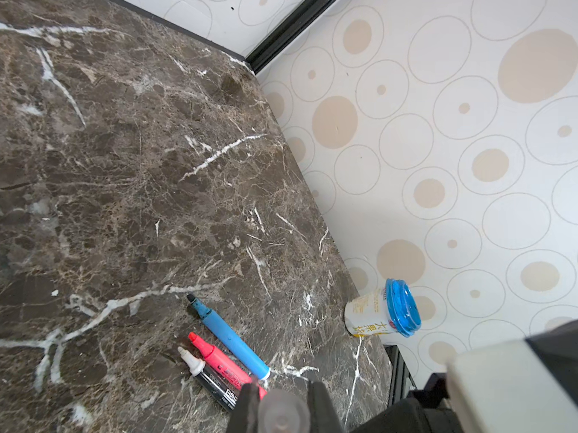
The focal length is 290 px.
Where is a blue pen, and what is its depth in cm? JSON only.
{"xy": [212, 321], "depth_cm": 28.0}
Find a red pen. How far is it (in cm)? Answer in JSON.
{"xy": [215, 356], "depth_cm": 26.5}
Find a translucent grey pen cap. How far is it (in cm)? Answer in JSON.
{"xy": [283, 410], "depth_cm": 7.8}
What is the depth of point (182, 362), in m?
0.25
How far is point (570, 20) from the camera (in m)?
0.46
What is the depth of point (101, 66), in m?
0.30
